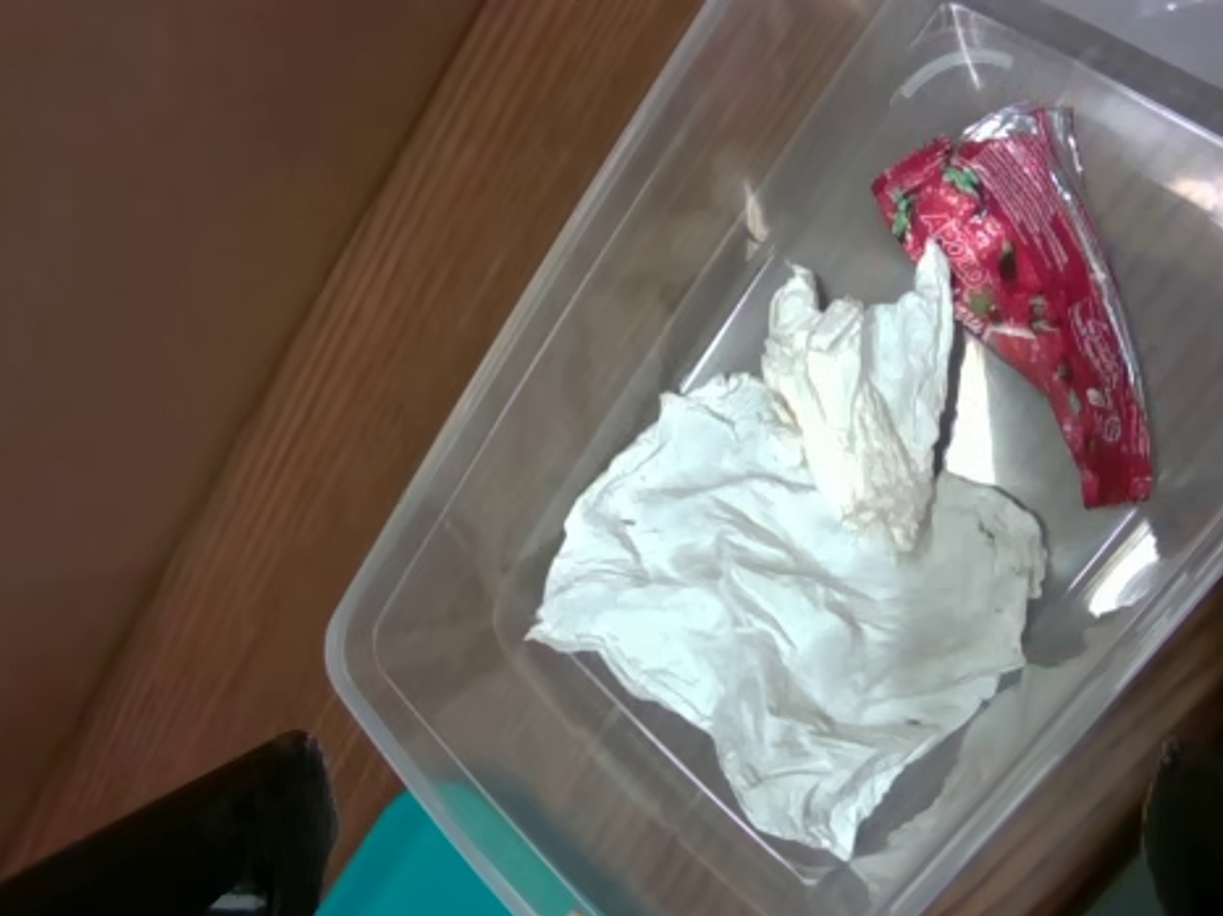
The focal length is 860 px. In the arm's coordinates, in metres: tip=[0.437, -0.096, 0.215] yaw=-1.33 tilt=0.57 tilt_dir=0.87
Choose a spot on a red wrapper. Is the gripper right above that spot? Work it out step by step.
Red wrapper: pixel (980, 195)
Where the gripper would land: (956, 588)
Error right in the image ≈ 0.008 m
Error up in the image ≈ 0.131 m
Image right, in the arm's axes = (cos(yaw), sin(yaw)) = (cos(-1.33), sin(-1.33)) = (0.238, -0.971)
Image up, in the arm's axes = (-sin(yaw), cos(yaw)) = (0.971, 0.238)
Move = error right * image right + error up * image up = 0.008 * (0.238, -0.971) + 0.131 * (0.971, 0.238) = (0.129, 0.023) m
New position = tip + move = (0.437, -0.096) + (0.129, 0.023) = (0.566, -0.073) m
Distance to move = sqrt(0.129^2 + 0.023^2) = 0.131 m
Lined up (within 0.02 m)? 0.131 >= 0.02, so no
